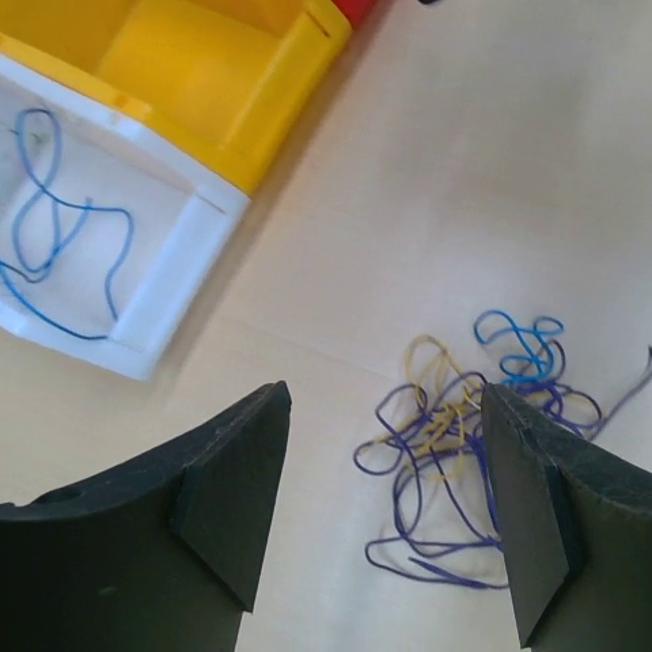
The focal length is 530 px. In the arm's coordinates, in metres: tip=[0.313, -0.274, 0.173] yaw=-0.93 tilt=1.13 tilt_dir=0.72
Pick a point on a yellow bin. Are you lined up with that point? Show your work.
Yellow bin: at (215, 74)
Spot straight below the gripper: (440, 425)
Gap right in the image ~ -0.143 m
Gap up in the image ~ 0.230 m
Image right, in the arm's axes = (cos(yaw), sin(yaw)) = (cos(-0.93), sin(-0.93)) = (0.598, -0.802)
Image up, in the arm's axes = (-sin(yaw), cos(yaw)) = (0.802, 0.598)
Move = gap right * image right + gap up * image up = -0.143 * (0.598, -0.802) + 0.230 * (0.802, 0.598) = (0.099, 0.252) m
Target = tip + move = (0.313, -0.274) + (0.099, 0.252) = (0.412, -0.022) m
Length of the move = sqrt(0.099**2 + 0.252**2) = 0.271 m
Lined up (within 0.02 m)? 0.271 >= 0.02, so no
